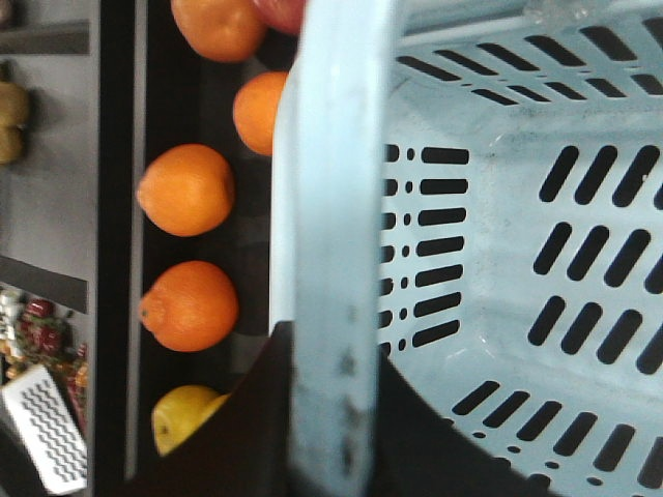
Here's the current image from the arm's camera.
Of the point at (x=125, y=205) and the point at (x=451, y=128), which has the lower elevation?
The point at (x=125, y=205)
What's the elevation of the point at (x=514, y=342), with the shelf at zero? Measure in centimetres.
6.4 cm
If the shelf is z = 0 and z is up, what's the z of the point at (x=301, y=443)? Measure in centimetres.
30.6 cm
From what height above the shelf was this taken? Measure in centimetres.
35.8 cm
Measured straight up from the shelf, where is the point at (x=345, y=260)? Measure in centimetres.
30.1 cm
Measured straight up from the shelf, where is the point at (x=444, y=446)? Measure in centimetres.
29.7 cm
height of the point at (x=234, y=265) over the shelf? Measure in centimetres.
0.0 cm
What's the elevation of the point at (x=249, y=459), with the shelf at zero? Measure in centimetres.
31.6 cm
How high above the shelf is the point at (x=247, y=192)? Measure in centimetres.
0.0 cm
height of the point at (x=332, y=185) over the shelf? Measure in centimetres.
30.1 cm
